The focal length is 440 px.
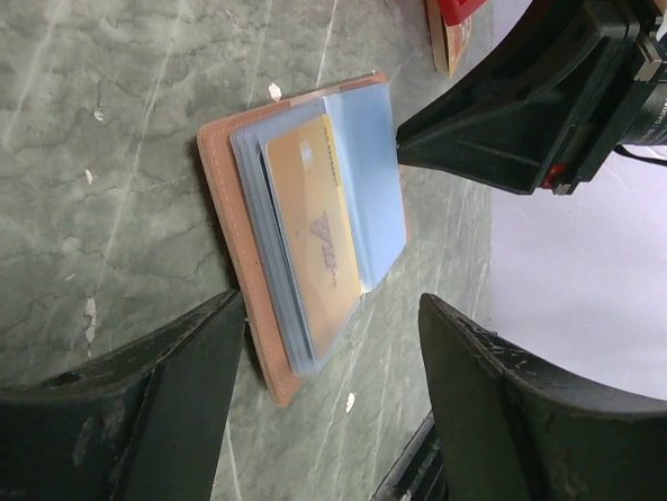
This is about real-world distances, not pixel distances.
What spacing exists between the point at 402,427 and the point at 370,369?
80 millimetres

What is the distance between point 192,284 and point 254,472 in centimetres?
8.1

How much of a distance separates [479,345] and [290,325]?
7.8cm

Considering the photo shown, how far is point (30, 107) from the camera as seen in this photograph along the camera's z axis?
0.310 ft

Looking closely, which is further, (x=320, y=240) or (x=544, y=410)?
(x=320, y=240)

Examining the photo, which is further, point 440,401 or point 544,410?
point 440,401

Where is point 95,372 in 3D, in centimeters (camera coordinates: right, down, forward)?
(-4.5, 2.3, 8.2)

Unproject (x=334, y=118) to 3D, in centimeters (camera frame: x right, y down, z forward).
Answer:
(0.0, -5.6, 18.6)

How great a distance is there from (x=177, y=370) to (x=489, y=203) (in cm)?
55.1

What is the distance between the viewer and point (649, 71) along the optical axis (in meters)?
0.173

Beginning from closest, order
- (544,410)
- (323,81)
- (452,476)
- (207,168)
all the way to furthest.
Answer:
(544,410), (452,476), (207,168), (323,81)

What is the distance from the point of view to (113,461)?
0.209ft

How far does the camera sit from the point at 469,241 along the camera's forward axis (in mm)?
482

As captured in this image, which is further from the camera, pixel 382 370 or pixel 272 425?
pixel 382 370

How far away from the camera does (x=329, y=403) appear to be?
216 millimetres

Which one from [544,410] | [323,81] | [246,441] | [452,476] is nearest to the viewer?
[544,410]

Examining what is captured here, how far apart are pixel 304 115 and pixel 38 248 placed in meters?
0.101

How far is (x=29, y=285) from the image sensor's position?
0.096 metres

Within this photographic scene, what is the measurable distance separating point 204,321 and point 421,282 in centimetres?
24.3

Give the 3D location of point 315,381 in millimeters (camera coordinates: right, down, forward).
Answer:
(-8, 60, 203)

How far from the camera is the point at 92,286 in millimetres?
108

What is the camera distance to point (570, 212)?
582 mm

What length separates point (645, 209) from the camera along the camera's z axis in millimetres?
541
